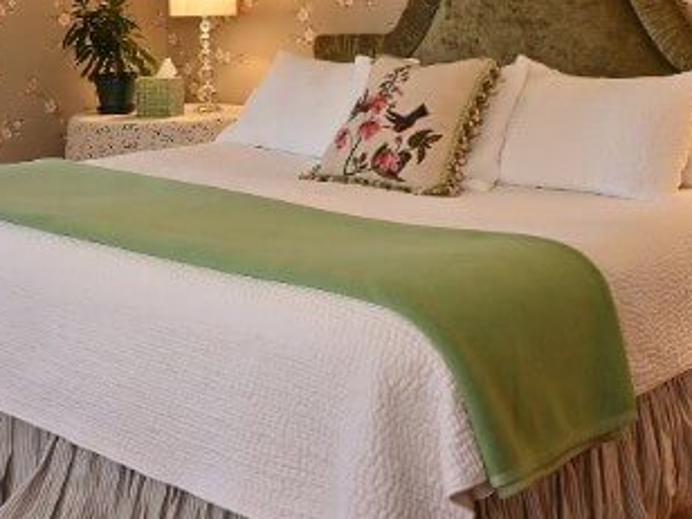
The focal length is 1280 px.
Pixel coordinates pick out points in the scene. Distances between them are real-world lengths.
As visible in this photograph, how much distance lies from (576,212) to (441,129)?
0.55 metres

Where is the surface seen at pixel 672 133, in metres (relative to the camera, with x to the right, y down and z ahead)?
(0.88, -0.34, 3.45)

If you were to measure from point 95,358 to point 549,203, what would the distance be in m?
1.32

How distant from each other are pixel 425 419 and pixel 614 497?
78 cm

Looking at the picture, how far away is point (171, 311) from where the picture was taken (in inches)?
99.3

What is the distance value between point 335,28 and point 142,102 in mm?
841

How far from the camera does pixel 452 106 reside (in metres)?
3.65

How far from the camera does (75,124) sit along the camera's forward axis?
510 cm

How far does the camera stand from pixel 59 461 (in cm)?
286

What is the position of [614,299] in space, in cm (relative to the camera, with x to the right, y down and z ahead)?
(56, 8, 270)

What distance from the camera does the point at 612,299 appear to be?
8.72 feet

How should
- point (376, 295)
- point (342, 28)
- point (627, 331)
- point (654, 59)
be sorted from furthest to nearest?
point (342, 28) → point (654, 59) → point (627, 331) → point (376, 295)

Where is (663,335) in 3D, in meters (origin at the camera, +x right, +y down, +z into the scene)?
(0.71, 0.17, 2.89)

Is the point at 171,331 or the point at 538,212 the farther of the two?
the point at 538,212

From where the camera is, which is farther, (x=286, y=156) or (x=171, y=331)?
(x=286, y=156)

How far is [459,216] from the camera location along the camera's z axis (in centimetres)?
319

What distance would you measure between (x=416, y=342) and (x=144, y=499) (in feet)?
2.55

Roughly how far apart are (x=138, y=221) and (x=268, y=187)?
29.6 inches

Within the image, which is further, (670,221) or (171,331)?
(670,221)

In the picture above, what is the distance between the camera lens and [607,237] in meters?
2.93

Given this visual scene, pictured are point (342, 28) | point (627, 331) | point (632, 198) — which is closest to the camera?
point (627, 331)

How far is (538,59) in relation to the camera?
425 cm

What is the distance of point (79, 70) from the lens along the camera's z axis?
536cm
